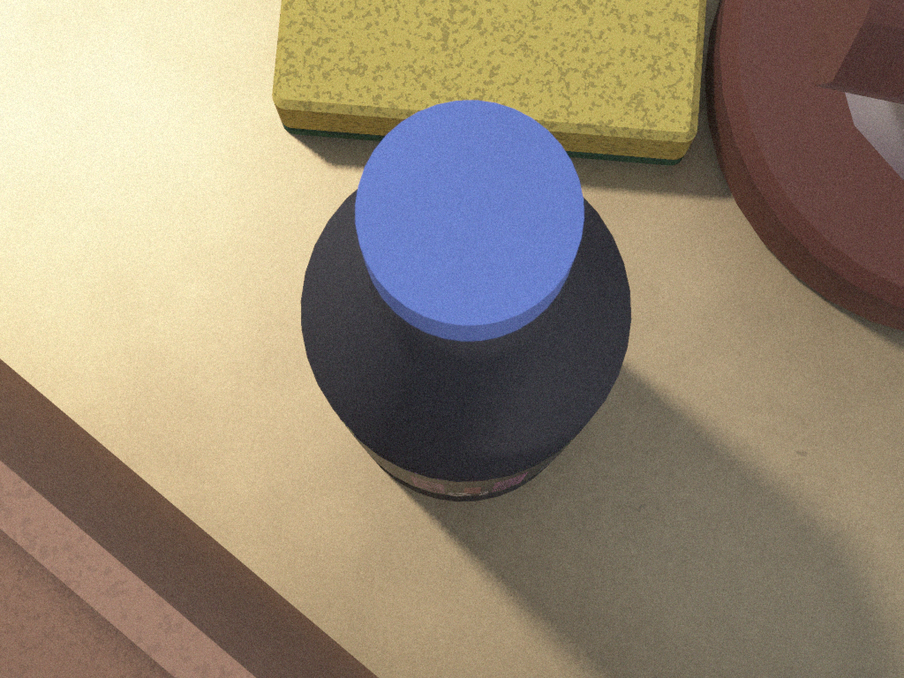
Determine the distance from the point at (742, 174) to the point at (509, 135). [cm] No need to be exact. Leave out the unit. 22
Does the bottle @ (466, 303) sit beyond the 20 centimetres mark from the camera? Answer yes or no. Yes
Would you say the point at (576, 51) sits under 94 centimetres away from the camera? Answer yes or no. Yes
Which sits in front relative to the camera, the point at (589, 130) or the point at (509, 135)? point at (509, 135)
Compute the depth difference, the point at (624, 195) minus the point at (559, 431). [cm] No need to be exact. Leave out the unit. 15
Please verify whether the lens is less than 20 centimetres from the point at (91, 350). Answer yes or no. No
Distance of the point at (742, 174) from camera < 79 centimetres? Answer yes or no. Yes
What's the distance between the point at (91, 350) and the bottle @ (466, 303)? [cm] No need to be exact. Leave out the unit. 25
